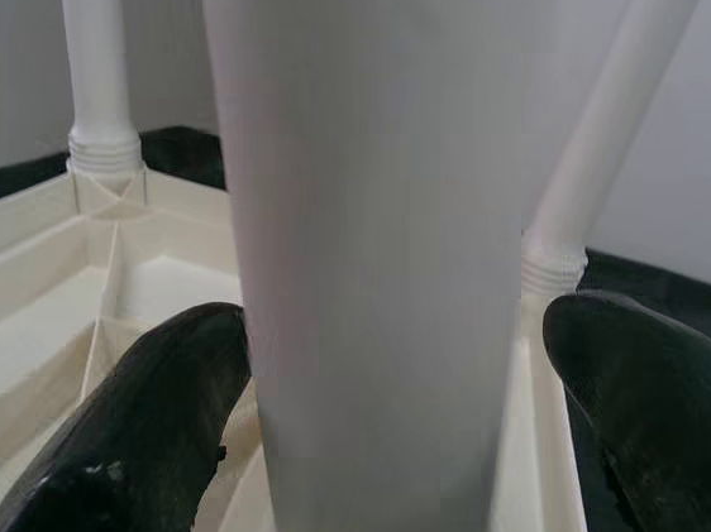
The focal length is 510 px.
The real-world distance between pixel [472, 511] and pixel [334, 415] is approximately 2.9 cm.
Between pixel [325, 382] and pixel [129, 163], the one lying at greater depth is pixel [129, 163].
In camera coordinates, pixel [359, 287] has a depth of 6.5 cm.
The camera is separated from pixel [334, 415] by 7.3 cm.
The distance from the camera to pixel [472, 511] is 8.1 cm.
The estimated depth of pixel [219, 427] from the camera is 7.7 cm.
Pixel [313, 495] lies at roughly 8.0 cm from the camera.
